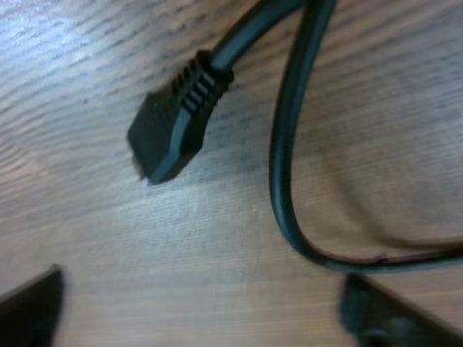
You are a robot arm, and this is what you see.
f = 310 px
Q1. Robot, how far up or down in your own frame do you need to shift to line up with the small plug?
A1. 4.8 cm up in the wrist view.

Q2. How far does the hand need to go straight ahead to be even with the small plug?
A2. 0.9 cm from the fingertips.

